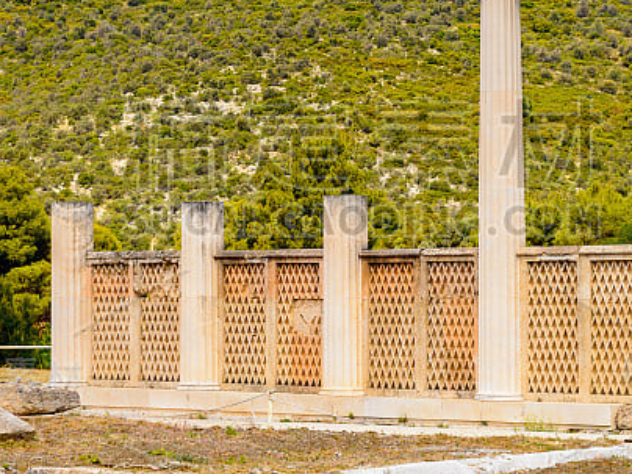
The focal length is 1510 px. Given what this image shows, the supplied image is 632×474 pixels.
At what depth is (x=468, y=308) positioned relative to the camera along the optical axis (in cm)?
1956

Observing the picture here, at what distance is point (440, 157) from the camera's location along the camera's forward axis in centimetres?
5000

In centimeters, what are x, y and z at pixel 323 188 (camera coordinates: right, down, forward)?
(17, -115, 3577)

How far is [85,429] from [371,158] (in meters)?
30.0

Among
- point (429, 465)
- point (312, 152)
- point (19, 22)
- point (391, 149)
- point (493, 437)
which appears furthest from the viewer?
point (19, 22)

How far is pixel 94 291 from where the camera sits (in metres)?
23.7

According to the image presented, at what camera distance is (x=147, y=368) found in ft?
75.4

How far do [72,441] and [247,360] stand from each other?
16.2ft

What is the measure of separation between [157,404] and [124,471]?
8937 mm

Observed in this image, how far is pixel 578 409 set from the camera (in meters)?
18.0

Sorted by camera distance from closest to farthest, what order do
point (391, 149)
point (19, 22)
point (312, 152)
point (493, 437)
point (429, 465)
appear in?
point (429, 465) → point (493, 437) → point (312, 152) → point (391, 149) → point (19, 22)

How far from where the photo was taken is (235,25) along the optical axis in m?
61.4

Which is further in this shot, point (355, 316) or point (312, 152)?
point (312, 152)

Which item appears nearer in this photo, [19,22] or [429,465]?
[429,465]

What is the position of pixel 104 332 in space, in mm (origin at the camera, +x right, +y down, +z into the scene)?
(-3280, 1474, 23527)

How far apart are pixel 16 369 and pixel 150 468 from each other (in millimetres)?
16609

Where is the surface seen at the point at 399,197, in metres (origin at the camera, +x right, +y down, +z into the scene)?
(2.54, -1.19, 45.66)

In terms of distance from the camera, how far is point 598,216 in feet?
124

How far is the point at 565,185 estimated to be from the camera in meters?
46.1

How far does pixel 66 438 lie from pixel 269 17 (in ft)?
148

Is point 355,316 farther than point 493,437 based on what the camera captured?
Yes

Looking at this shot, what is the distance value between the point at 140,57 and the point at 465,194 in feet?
59.2

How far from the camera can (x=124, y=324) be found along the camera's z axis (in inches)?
917
